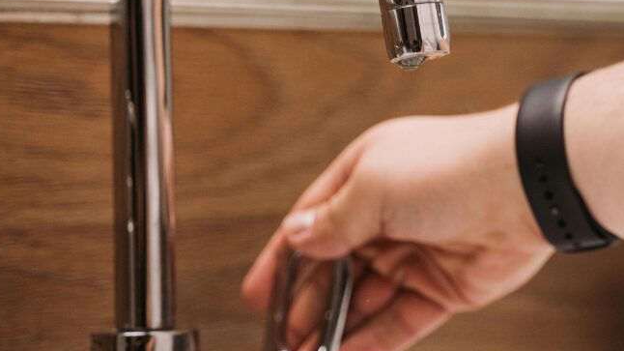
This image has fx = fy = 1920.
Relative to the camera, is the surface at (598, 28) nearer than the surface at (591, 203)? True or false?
false
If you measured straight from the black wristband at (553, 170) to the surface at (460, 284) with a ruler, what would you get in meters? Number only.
0.072
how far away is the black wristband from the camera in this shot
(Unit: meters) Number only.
0.708
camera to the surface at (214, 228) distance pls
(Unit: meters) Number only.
0.741
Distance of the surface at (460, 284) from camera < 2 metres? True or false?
true
